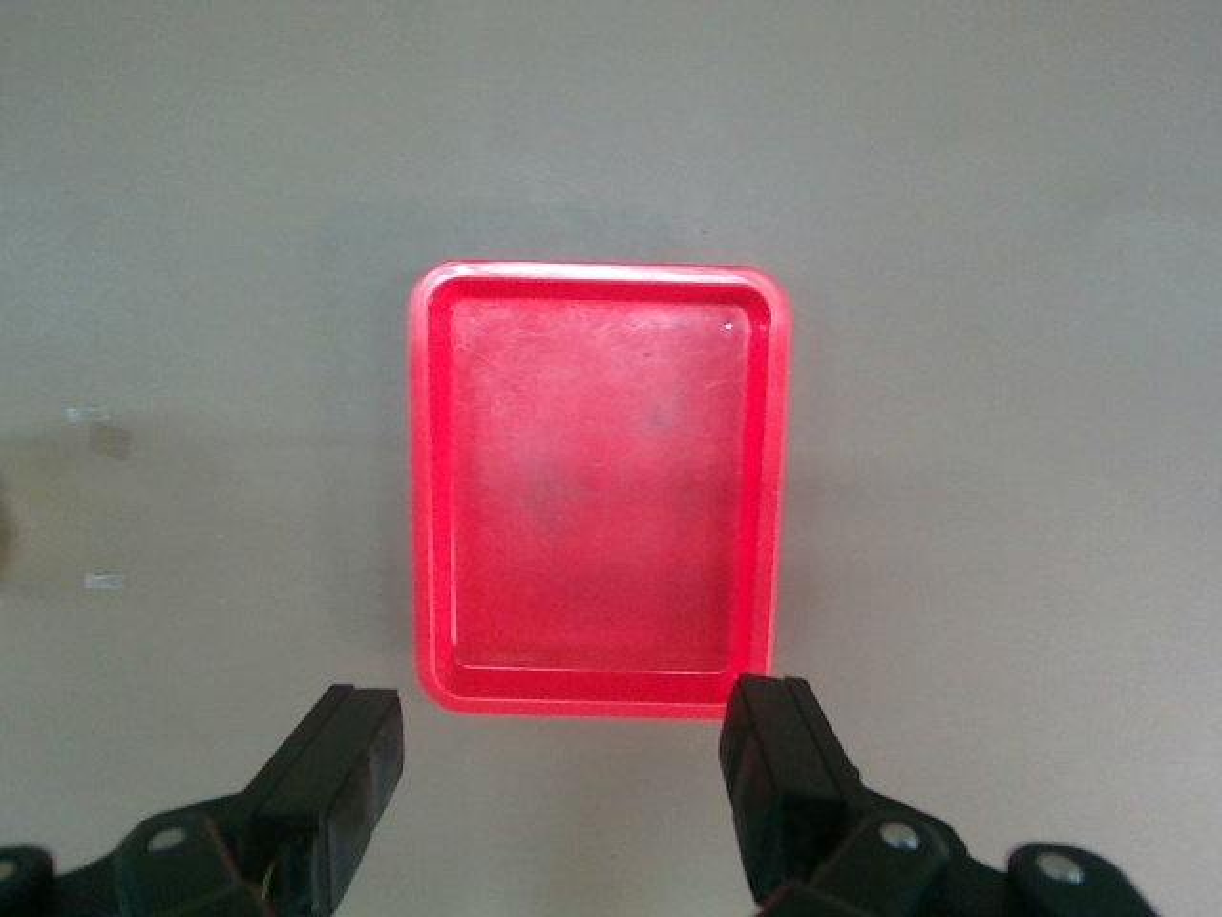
Tell me the width of the empty red tray in the real world.
=> 265 millimetres
